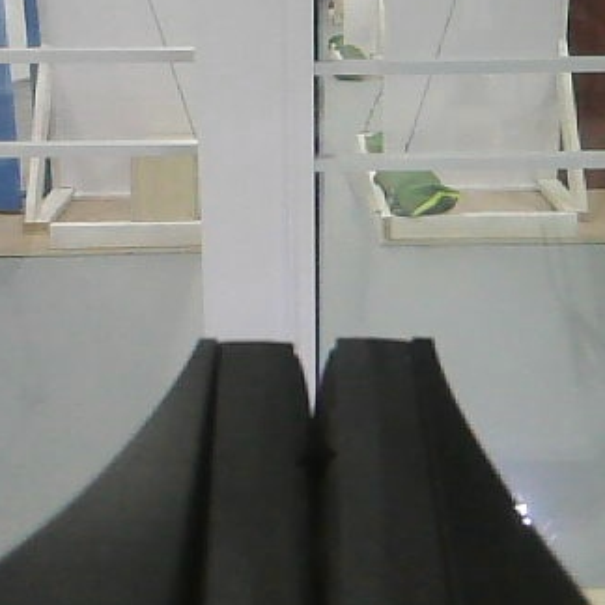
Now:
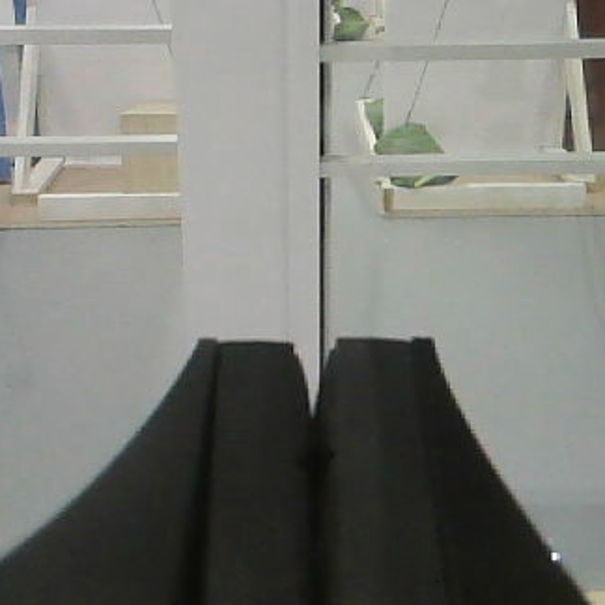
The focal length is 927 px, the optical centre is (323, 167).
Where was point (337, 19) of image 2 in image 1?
[338, 56]
